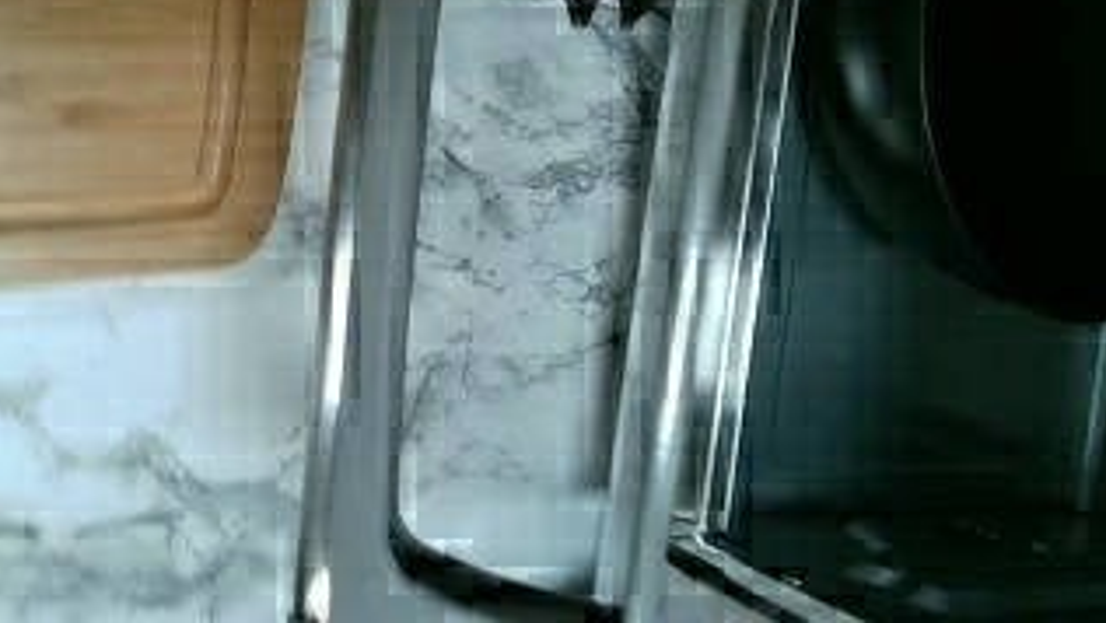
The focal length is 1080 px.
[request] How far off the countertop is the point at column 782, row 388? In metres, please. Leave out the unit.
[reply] 0.032
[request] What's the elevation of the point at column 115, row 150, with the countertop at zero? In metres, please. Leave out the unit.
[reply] 0.019
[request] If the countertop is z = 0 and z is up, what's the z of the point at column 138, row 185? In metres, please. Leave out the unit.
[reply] 0.019
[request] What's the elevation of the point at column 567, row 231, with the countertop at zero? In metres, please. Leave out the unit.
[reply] 0.000
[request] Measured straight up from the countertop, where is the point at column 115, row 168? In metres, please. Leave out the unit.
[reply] 0.019
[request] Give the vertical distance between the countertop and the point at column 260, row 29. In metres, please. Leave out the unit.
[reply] 0.019
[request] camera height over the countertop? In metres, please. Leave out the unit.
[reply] 0.304
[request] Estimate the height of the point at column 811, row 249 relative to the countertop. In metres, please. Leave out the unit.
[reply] 0.033
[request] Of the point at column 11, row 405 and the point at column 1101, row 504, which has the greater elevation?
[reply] point at column 1101, row 504
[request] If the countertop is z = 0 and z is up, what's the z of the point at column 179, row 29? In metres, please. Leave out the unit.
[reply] 0.019
